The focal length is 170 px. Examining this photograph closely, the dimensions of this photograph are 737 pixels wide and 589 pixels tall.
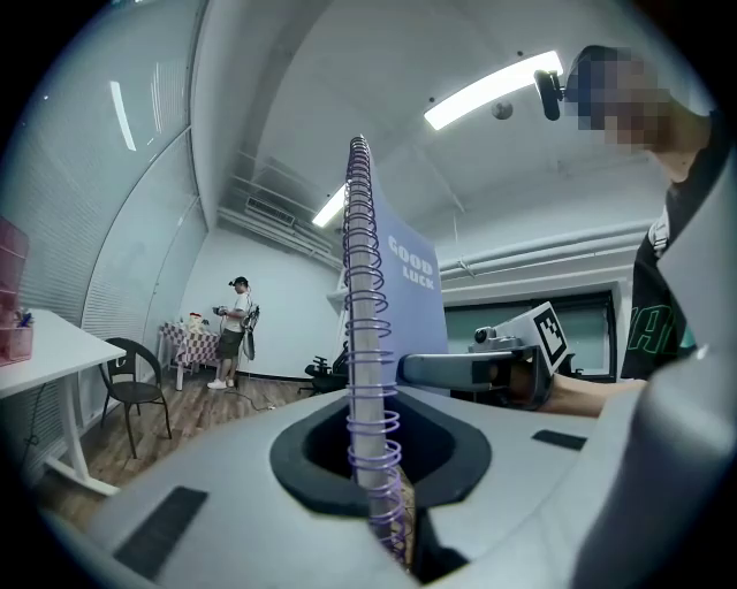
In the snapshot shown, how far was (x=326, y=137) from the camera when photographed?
1.707 meters

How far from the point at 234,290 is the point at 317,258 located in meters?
1.797

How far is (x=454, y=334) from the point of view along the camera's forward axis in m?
2.198

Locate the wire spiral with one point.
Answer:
(366, 345)

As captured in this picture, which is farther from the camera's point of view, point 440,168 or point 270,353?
point 270,353

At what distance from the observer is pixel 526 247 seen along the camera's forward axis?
1.176m

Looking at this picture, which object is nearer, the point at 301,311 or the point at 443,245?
the point at 443,245

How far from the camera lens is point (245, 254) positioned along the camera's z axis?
2.847 metres

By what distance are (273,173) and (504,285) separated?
11.907 ft

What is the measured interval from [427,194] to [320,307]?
3.113m

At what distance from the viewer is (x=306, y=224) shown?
3227mm

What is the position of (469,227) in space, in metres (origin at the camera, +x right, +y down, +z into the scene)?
(1.347, -0.967, 2.143)

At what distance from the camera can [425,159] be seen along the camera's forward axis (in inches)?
65.31

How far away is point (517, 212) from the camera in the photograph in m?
1.658

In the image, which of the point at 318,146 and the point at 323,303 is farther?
the point at 323,303

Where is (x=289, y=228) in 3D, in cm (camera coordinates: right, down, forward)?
(-155.7, -128.3, 295.9)

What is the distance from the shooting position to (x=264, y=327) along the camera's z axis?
9.759 feet

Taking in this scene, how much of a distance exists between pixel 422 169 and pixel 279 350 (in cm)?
388.9
